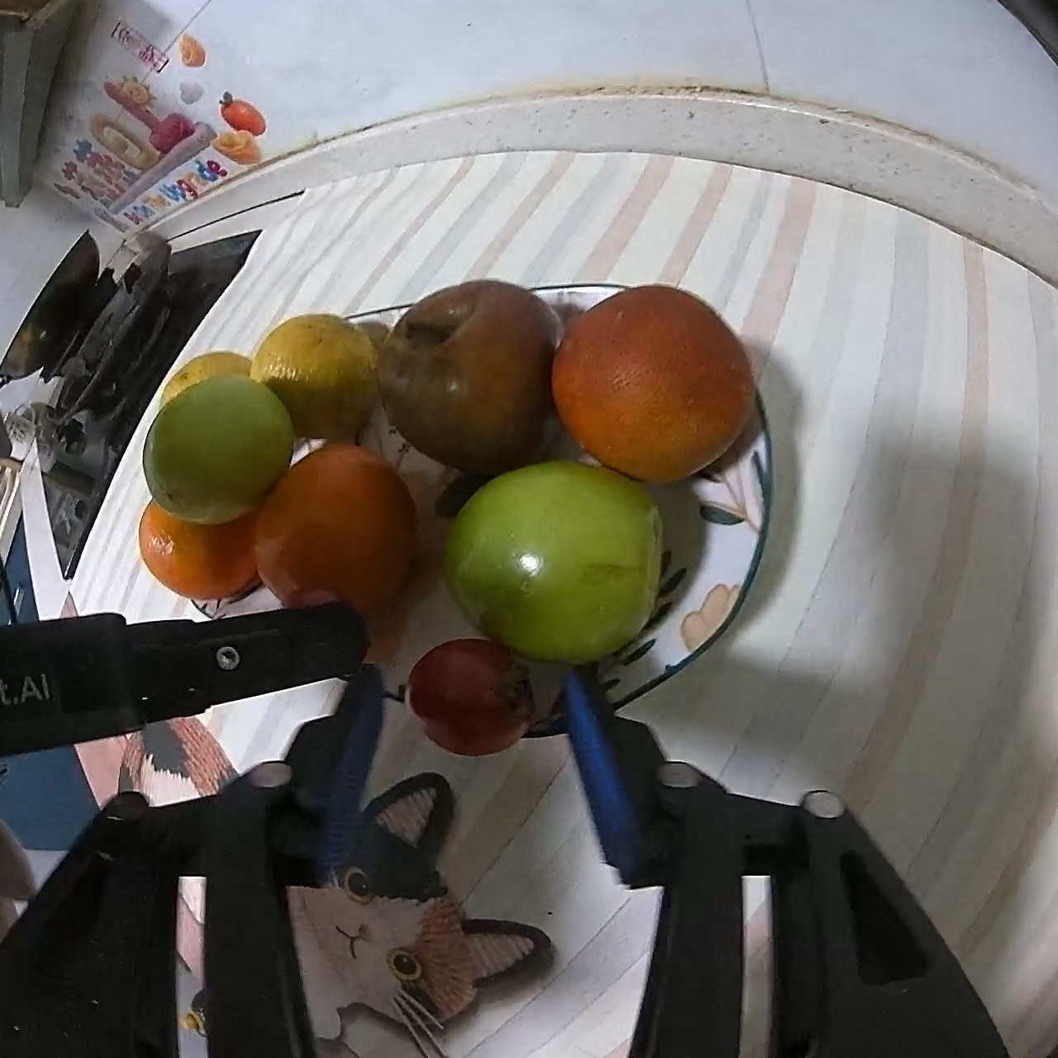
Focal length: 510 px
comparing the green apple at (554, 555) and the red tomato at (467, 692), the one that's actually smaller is the red tomato.
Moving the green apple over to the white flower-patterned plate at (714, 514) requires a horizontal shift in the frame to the right.
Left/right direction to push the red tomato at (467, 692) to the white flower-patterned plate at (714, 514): right.
